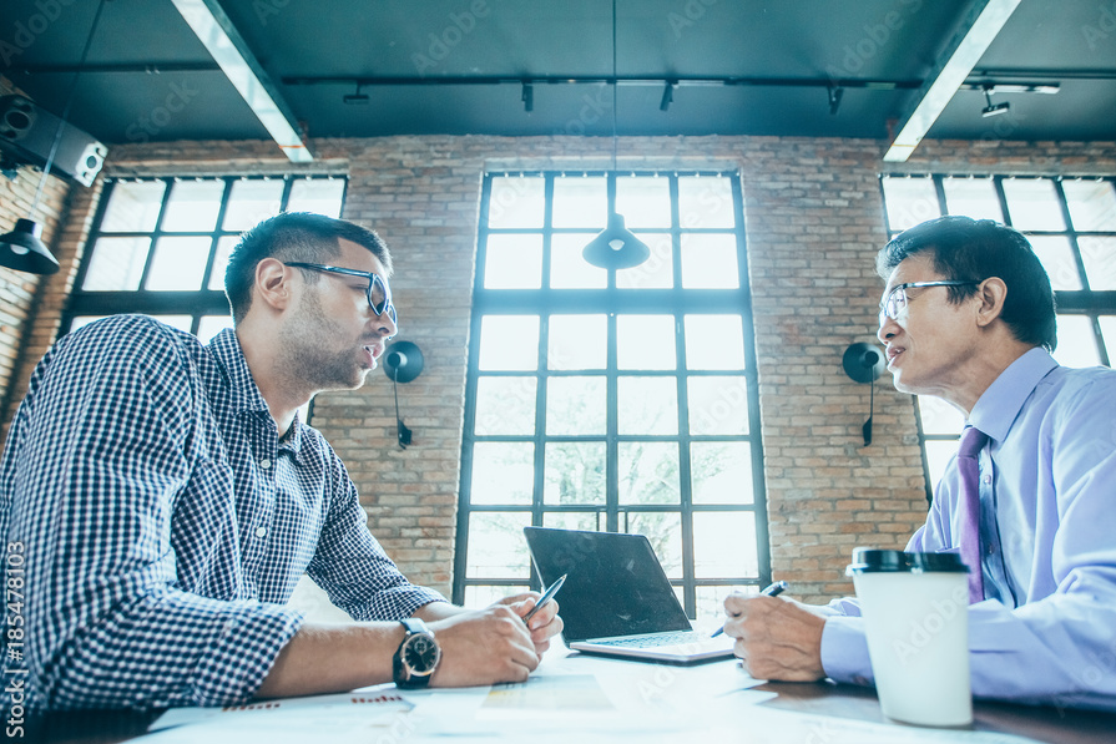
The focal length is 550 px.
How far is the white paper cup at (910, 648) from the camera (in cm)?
61.6
